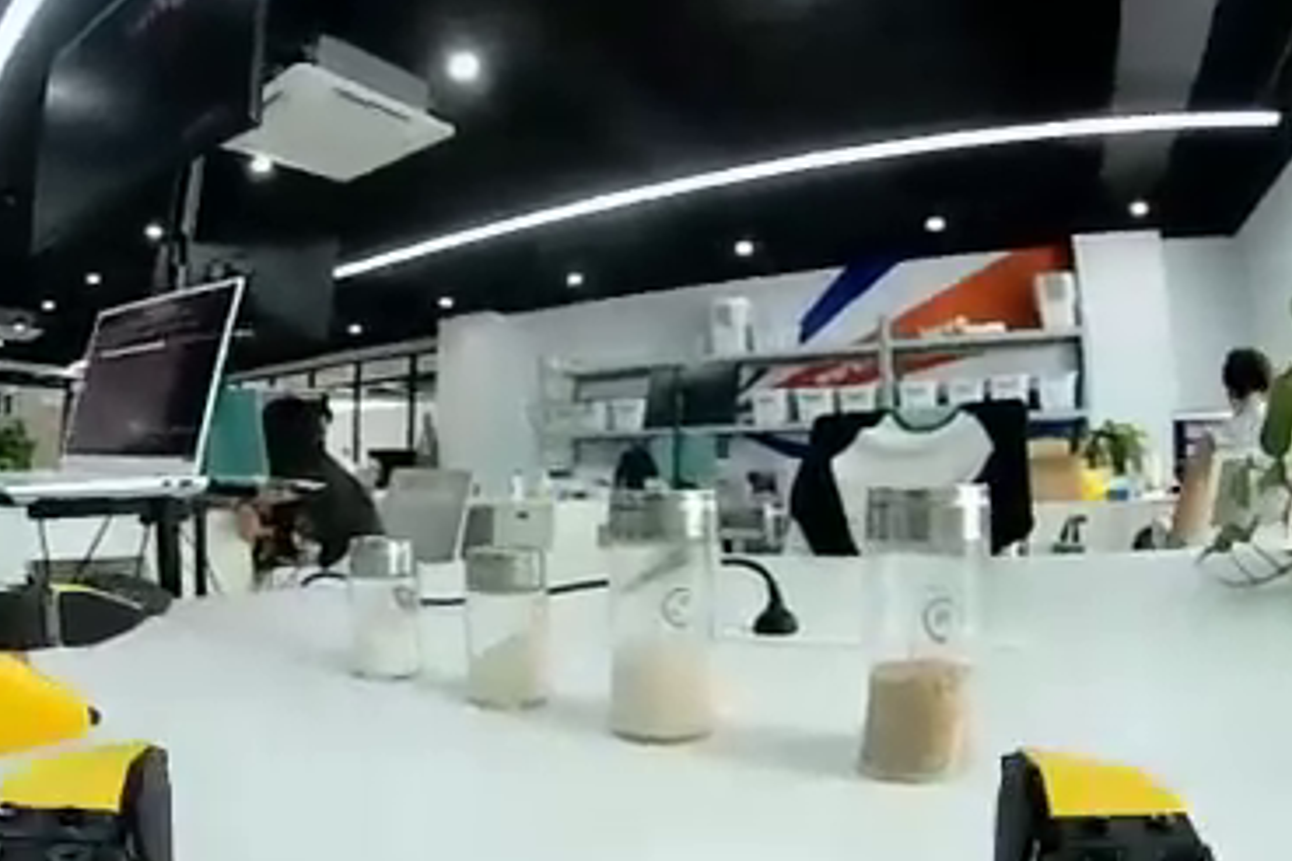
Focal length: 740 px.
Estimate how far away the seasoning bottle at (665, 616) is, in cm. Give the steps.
Actual span ≈ 4.7 cm
Edges: (610, 616), (712, 616)
Span in the image = 712 - 610 = 102 px
Distance = focal length × actual span / span in the image = 740 × 4.7 / 102 = 34.1 cm
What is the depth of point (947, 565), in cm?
25.7
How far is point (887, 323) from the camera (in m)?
4.81
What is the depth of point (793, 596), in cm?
75.6
